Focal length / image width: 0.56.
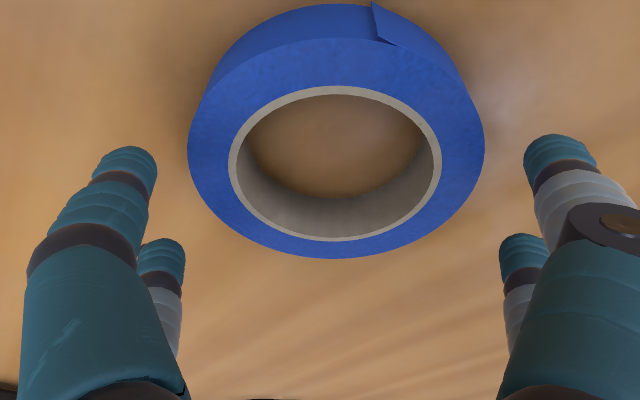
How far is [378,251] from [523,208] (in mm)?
82

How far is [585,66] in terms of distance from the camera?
135mm

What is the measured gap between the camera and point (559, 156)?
0.324 feet

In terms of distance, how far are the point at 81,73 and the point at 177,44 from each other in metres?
0.041

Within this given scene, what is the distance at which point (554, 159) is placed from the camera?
0.099m

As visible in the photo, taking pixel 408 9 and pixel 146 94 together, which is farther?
pixel 146 94

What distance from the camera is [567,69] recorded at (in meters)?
0.136

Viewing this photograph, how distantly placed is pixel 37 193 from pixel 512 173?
0.238 meters

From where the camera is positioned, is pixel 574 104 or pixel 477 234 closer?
pixel 574 104

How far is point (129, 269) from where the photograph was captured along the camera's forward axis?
0.224 feet

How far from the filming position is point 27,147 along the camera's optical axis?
16.7 centimetres

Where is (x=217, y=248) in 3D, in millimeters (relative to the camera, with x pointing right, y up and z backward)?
(-62, -30, -225)

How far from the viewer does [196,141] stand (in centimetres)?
13.2

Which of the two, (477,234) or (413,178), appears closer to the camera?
(413,178)

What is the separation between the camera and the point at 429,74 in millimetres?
111

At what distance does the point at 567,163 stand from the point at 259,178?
0.119 m

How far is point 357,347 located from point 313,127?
0.250 meters

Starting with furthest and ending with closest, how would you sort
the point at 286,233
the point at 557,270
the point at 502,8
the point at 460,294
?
1. the point at 460,294
2. the point at 286,233
3. the point at 502,8
4. the point at 557,270

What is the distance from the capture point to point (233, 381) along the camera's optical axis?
42.1cm

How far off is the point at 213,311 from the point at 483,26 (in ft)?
0.852

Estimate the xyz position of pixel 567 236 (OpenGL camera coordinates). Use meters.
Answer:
(0.047, -0.007, -0.070)

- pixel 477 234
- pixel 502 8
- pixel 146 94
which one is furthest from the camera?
pixel 477 234

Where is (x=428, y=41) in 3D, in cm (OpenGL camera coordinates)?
(3.6, 5.2, -12.1)
